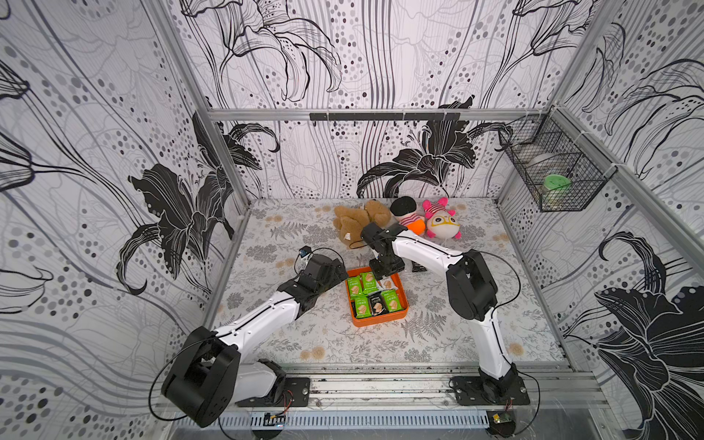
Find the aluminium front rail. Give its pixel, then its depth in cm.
(375, 385), 76.8 cm
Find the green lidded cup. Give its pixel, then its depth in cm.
(554, 197), 83.3 cm
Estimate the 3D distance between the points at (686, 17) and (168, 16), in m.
1.220
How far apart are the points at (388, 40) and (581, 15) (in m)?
0.533
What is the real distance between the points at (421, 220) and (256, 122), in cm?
73.7
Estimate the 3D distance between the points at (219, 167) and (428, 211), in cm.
87.1
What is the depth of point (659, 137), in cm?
61.3
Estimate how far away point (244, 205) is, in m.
1.258
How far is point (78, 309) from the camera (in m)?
0.535
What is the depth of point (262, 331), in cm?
51.1
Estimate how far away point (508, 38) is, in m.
0.783
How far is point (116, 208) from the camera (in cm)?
60.7
